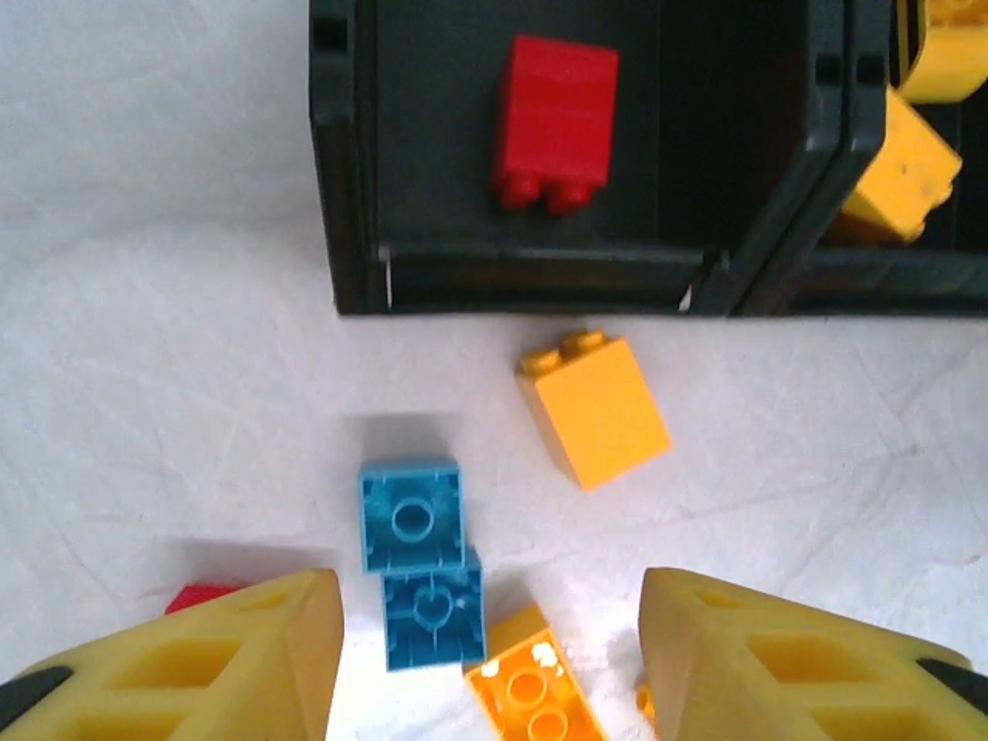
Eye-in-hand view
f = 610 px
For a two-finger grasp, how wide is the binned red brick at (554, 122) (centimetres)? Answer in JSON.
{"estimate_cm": 3.2}
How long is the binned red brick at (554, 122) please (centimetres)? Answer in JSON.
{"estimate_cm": 4.7}
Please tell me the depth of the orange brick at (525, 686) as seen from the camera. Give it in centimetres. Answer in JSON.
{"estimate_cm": 19.8}
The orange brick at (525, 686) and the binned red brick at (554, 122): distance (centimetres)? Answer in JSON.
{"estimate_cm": 17.7}
